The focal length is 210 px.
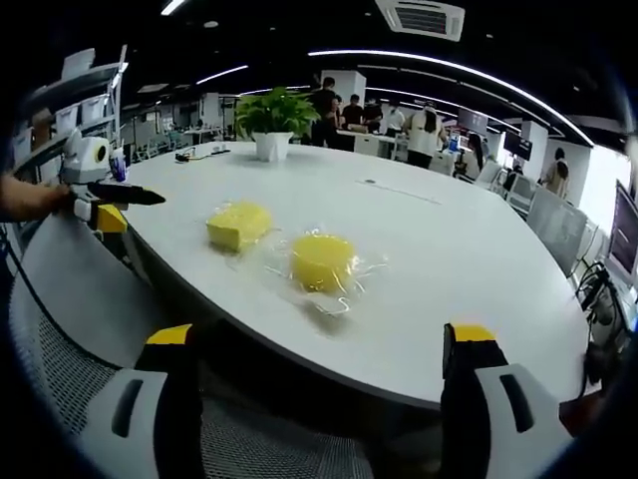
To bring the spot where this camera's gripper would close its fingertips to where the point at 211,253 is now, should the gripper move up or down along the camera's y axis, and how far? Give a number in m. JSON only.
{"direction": "up", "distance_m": 0.027}

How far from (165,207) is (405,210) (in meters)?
0.613

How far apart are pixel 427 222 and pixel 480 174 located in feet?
8.025

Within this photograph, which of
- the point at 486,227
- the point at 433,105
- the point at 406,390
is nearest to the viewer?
the point at 406,390

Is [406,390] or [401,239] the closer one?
[406,390]

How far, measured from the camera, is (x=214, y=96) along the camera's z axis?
5118 millimetres

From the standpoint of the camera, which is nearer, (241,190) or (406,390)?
(406,390)

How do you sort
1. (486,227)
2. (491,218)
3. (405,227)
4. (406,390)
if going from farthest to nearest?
1. (491,218)
2. (486,227)
3. (405,227)
4. (406,390)

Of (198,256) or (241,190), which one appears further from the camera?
(241,190)

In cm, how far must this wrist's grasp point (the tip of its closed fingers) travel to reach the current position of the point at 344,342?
8.4

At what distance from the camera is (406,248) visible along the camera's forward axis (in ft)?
1.128

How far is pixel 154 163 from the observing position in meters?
1.001

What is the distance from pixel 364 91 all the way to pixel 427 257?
21.381 ft

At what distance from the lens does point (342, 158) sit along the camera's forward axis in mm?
999

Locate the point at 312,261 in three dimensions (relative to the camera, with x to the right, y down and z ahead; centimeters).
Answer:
(-0.9, 3.1, 24.4)

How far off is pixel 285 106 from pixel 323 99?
2.508 meters

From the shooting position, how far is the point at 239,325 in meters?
0.205

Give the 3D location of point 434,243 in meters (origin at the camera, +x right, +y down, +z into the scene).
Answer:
(0.218, 0.016, 0.362)

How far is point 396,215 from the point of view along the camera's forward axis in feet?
1.510

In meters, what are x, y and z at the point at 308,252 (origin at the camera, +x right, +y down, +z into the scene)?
(-0.014, 0.021, 0.255)

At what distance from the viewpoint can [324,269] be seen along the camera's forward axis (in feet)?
0.790

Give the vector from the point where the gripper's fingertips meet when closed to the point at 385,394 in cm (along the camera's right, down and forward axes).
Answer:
(4.8, 9.0, 1.7)

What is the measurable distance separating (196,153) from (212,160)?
373 mm

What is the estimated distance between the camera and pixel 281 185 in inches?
22.91

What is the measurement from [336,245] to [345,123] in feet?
14.263

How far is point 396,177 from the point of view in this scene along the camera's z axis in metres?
0.767

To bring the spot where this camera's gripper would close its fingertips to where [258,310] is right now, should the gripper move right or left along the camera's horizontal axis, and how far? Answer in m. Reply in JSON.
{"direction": "left", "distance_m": 0.081}
